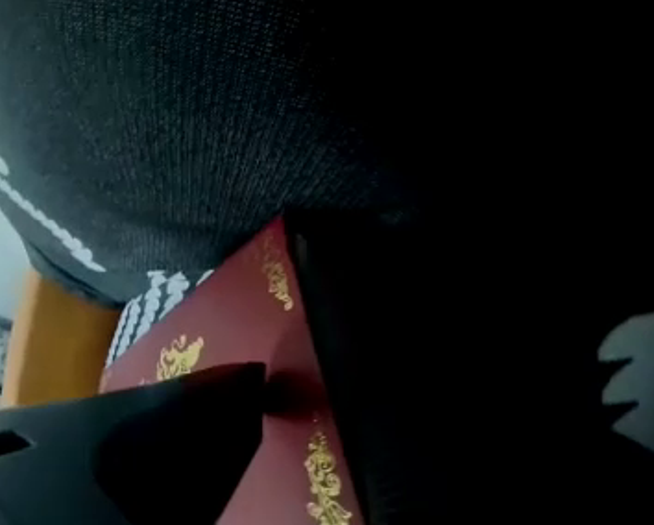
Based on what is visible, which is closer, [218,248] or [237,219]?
[237,219]

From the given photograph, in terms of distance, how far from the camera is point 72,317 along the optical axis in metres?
0.407

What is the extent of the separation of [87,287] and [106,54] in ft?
1.616

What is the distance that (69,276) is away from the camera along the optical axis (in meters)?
0.382

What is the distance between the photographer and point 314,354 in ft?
0.371

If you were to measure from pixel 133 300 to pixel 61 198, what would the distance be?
29.2 centimetres

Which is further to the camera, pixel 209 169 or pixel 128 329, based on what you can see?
pixel 128 329

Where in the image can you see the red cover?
[231, 317]

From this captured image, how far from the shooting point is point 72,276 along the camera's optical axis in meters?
0.385

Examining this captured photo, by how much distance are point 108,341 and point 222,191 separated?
516 millimetres

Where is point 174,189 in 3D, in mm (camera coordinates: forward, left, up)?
(153, 93, 43)

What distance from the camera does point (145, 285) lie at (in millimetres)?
372

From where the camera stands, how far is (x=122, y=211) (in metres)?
0.185

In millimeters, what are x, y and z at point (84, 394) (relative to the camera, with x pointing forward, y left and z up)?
(401, 449, -262)

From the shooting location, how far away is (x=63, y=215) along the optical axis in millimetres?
207

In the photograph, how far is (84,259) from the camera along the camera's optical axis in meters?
0.307

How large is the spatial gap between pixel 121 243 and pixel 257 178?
0.642ft

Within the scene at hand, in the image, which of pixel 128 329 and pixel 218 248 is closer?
pixel 218 248
